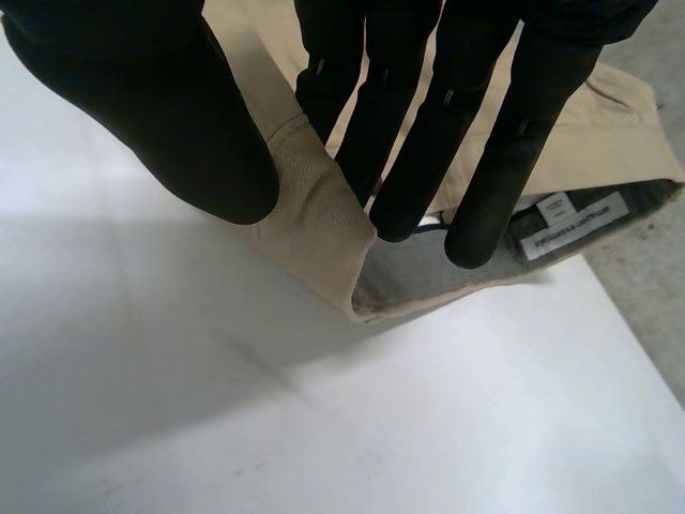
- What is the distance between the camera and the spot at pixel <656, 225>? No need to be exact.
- 48 cm, roughly.
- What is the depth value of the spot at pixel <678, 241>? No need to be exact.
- Somewhere near 46 cm.
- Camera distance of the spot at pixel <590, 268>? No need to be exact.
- Depth: 52 cm.
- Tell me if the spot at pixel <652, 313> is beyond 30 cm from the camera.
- Yes
